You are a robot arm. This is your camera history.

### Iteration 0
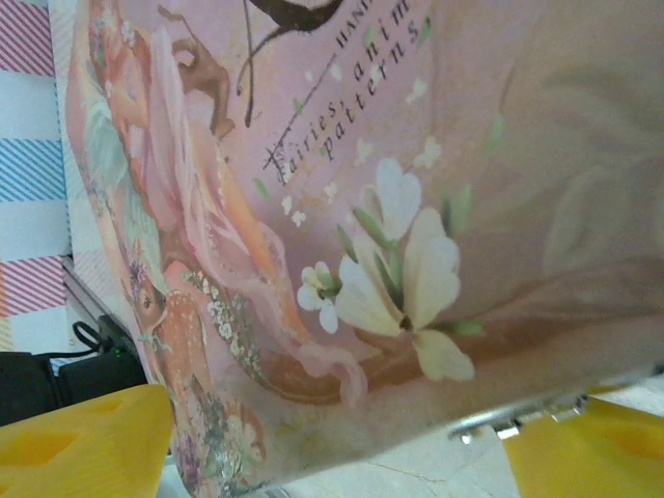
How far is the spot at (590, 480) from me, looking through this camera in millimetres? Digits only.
63

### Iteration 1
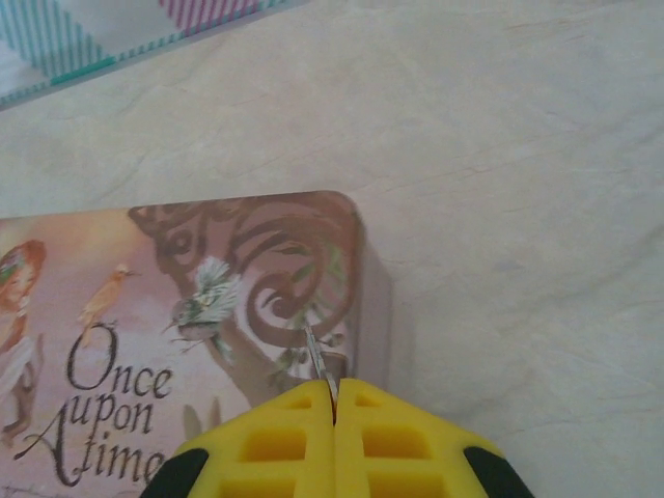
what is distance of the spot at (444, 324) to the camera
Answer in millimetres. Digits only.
210

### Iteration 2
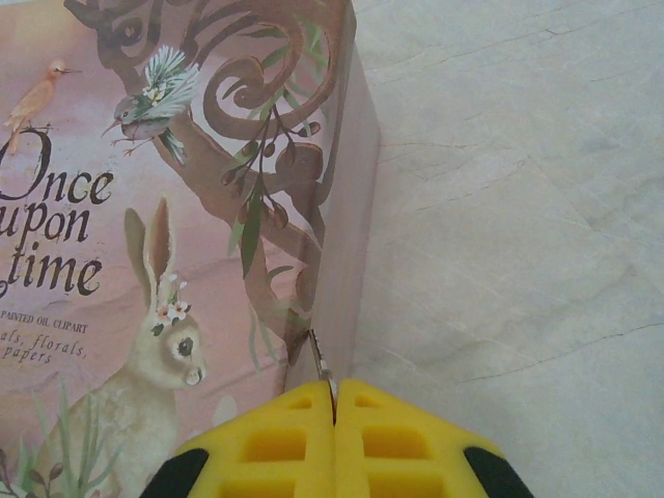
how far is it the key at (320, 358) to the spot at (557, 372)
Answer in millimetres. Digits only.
102
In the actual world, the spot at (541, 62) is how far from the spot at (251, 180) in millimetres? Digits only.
155
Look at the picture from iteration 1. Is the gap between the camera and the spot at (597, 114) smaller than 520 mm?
yes

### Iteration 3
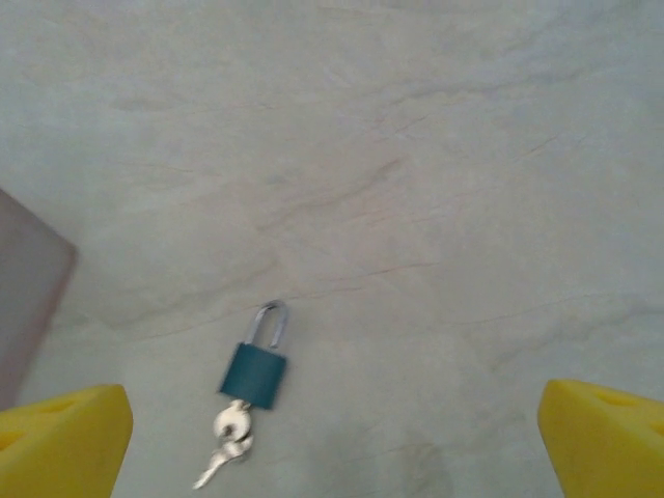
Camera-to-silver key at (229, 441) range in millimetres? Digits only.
180
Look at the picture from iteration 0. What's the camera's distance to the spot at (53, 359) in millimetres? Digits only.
433
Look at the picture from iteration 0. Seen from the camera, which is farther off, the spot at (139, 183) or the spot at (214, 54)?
spot at (139, 183)
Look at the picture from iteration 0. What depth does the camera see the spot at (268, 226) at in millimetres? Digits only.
87
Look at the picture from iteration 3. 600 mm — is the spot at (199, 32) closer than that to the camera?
yes
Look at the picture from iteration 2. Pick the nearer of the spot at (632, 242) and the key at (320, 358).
key at (320, 358)
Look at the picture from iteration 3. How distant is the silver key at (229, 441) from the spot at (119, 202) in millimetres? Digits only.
150
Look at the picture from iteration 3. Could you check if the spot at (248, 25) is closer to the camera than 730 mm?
yes
